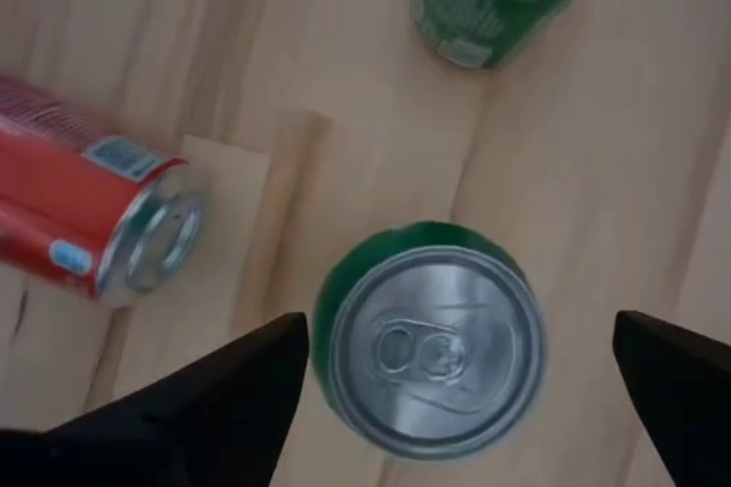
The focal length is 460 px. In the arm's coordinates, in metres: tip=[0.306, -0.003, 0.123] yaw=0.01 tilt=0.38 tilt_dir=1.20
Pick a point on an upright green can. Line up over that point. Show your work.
Upright green can: at (433, 347)
Where the gripper would land: (455, 332)
Offset right in the image: about -0.005 m
Offset up in the image: about -0.003 m
Image right, in the arm's axes = (cos(yaw), sin(yaw)) = (cos(0.01), sin(0.01)) = (1.000, 0.010)
Image up, in the arm's axes = (-sin(yaw), cos(yaw)) = (-0.010, 1.000)
Move = offset right * image right + offset up * image up = -0.005 * (1.000, 0.010) + (-0.003) * (-0.010, 1.000) = (-0.005, -0.003) m
New position = tip + move = (0.306, -0.003) + (-0.005, -0.003) = (0.301, -0.006) m
Length of the move = sqrt((-0.005)^2 + (-0.003)^2) = 0.006 m
Lined up before moving (within 0.02 m)? 0.006 < 0.02, so yes
